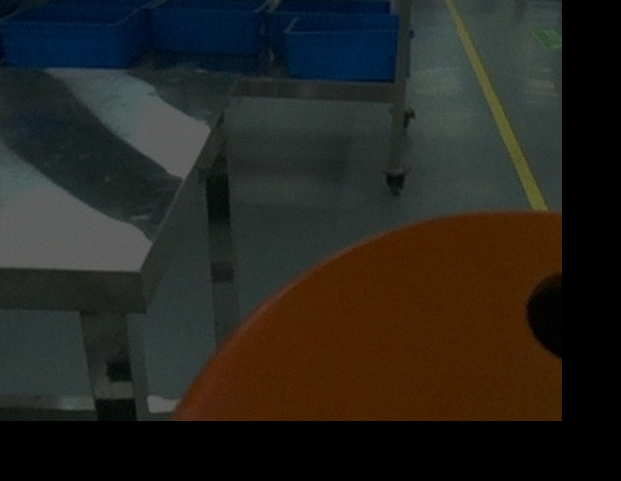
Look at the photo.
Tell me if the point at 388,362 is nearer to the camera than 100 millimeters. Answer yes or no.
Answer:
yes
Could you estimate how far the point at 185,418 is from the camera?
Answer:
74 millimeters
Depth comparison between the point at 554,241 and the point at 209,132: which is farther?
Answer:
the point at 209,132
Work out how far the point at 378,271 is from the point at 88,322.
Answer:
603 millimeters
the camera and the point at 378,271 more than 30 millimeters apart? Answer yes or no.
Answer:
yes
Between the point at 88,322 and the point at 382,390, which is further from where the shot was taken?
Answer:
the point at 88,322
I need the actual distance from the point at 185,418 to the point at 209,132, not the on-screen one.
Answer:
885 millimeters
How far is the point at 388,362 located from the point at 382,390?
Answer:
3 millimeters
